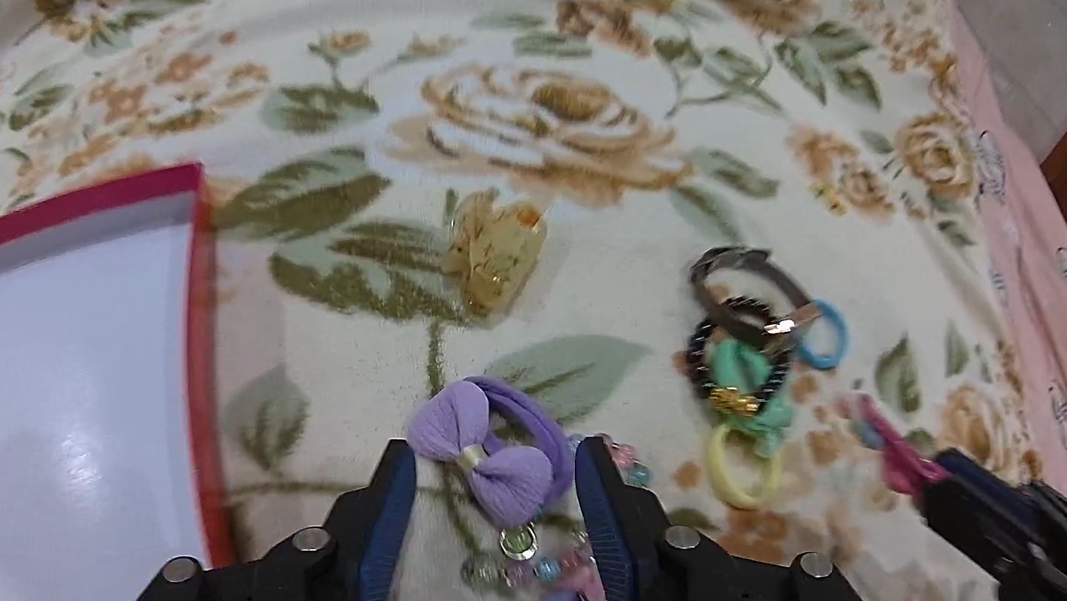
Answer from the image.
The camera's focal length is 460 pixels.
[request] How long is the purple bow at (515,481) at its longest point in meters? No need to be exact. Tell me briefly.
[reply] The actual length of the purple bow at (515,481) is close to 0.05 m.
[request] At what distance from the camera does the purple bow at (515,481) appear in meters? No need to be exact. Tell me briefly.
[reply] The purple bow at (515,481) has a depth from the camera of 0.13 m.
